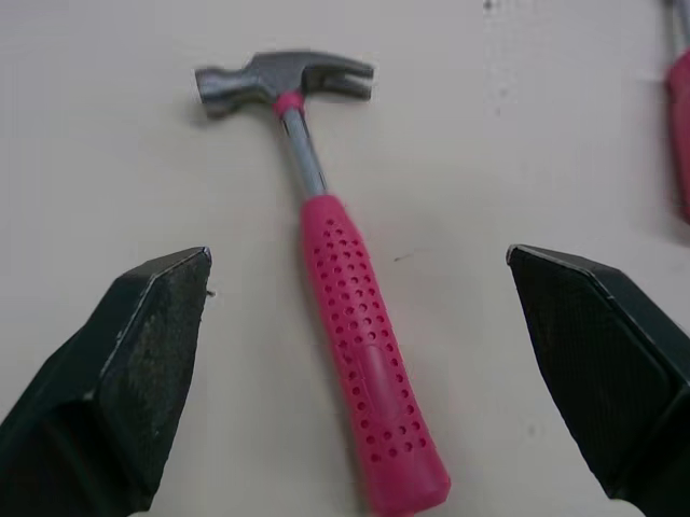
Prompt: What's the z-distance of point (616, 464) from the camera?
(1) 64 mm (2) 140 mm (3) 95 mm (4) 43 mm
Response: (1) 64 mm

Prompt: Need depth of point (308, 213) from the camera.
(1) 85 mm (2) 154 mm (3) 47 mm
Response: (2) 154 mm

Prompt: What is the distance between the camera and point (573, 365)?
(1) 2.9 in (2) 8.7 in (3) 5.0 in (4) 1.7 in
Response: (1) 2.9 in

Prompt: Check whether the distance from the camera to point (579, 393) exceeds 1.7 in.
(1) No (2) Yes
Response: (2) Yes

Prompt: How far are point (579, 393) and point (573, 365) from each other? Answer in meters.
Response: 0.005 m

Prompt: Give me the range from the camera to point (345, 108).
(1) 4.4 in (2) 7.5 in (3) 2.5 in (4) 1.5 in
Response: (2) 7.5 in

